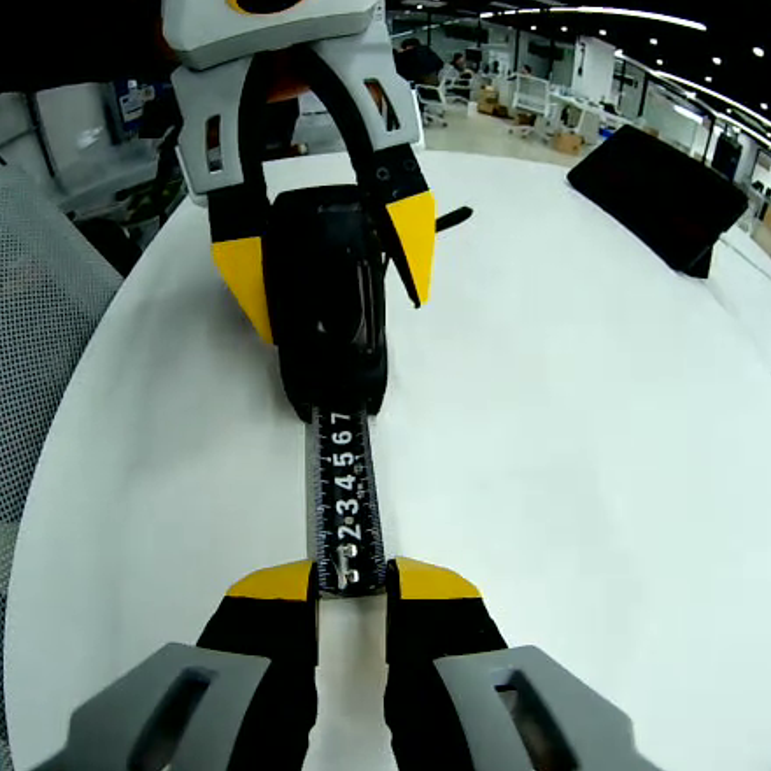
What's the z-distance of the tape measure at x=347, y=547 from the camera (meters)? 0.117
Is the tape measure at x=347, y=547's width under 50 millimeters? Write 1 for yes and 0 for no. 1
